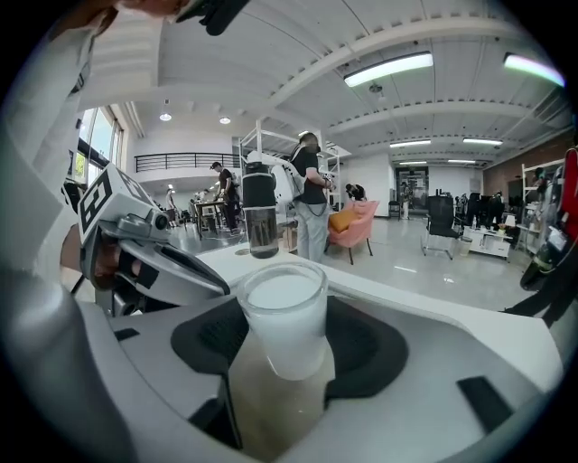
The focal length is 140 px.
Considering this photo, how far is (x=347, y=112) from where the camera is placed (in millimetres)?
2492

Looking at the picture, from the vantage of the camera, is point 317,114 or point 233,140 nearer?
point 317,114

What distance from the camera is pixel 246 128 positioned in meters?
6.67

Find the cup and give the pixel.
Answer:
(282, 316)

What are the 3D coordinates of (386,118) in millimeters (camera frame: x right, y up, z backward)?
(2237, 2540, -2191)

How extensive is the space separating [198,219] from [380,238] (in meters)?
4.00

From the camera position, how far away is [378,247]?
2285 mm

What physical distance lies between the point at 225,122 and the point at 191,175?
129.70 inches

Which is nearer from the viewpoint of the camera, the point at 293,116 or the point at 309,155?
the point at 309,155

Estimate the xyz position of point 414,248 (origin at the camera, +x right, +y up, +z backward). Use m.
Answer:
(2.409, -0.366, -2.052)

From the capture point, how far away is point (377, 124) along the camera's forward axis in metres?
2.77

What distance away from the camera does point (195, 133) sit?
5471 millimetres

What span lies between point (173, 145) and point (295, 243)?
309.48 inches

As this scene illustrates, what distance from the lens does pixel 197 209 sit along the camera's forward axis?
2.48 m

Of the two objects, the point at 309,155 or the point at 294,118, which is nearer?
the point at 309,155

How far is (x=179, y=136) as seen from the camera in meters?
5.00

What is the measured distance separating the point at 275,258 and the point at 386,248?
264.2 cm

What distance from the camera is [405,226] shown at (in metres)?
3.56
